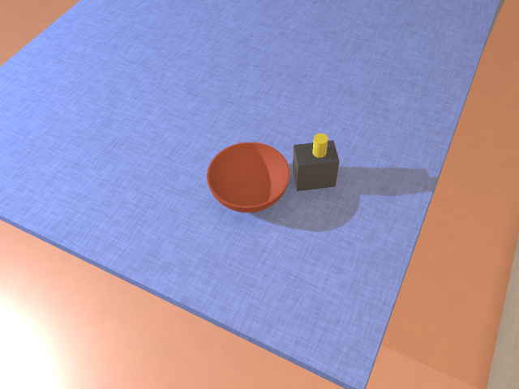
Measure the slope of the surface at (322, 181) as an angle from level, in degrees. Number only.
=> 90
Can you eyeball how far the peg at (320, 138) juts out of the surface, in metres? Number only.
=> 0.034
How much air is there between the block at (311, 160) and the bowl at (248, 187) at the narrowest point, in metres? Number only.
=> 0.012
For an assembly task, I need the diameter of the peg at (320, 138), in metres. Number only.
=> 0.022
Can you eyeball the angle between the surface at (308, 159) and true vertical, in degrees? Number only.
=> 90
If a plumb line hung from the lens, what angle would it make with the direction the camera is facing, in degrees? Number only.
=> 35
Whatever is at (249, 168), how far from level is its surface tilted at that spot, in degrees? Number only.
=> 40
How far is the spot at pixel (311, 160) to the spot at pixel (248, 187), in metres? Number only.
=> 0.125
